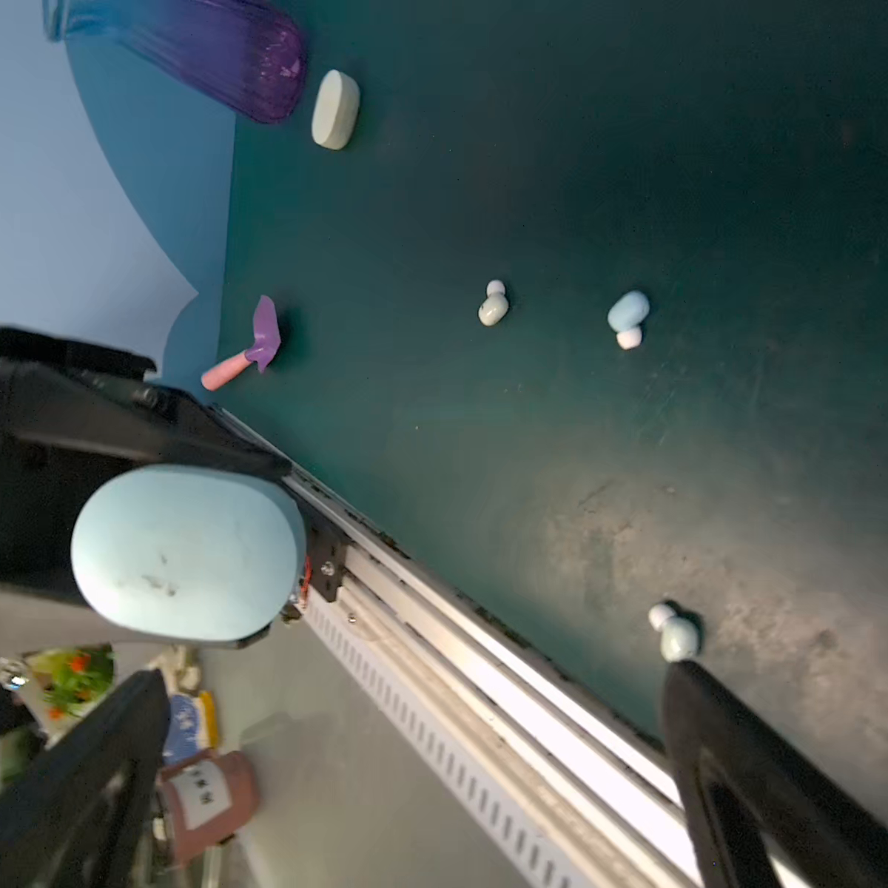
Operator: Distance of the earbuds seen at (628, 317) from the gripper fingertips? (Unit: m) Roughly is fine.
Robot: 0.23
